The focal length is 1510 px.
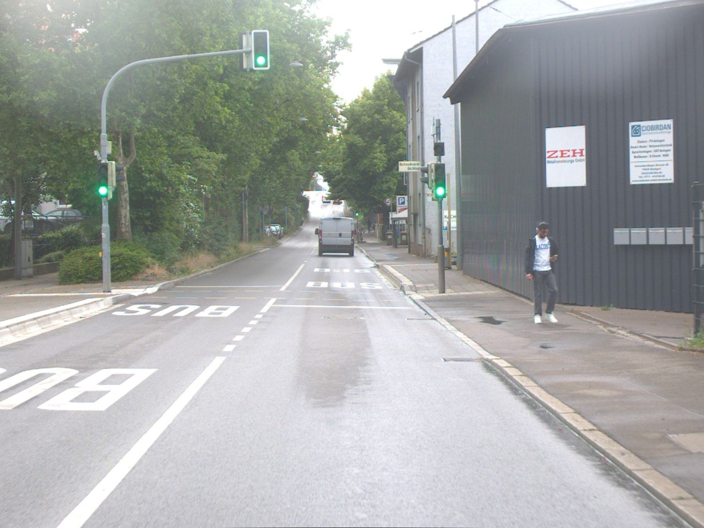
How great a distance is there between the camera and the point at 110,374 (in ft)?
53.3

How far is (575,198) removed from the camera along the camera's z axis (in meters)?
30.7

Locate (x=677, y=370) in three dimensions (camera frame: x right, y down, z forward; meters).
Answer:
(3.39, 1.10, 15.73)

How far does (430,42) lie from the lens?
72.2m

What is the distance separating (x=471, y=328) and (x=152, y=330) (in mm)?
5351

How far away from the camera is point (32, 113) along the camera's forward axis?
42938 millimetres

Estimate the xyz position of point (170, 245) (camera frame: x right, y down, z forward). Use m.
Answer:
(-5.73, -0.57, 47.64)

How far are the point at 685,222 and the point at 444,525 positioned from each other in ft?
71.7

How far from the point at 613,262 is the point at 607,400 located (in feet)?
55.8

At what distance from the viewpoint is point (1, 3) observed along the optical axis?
43.5 meters

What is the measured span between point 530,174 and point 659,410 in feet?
71.6

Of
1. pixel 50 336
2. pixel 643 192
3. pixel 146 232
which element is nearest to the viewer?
pixel 50 336

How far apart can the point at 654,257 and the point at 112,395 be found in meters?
17.4

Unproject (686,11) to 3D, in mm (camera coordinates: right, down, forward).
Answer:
(6114, -4587, 27600)

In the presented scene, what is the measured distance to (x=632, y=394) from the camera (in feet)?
45.2

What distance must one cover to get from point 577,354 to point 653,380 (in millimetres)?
4721

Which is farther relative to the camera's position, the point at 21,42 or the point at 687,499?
the point at 21,42

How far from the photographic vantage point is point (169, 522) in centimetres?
805

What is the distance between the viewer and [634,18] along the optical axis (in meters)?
28.3

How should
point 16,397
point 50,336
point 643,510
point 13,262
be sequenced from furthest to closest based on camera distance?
point 13,262 > point 50,336 > point 16,397 > point 643,510

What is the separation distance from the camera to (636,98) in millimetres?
29646

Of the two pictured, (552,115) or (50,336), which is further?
(552,115)

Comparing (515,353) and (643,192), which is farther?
(643,192)
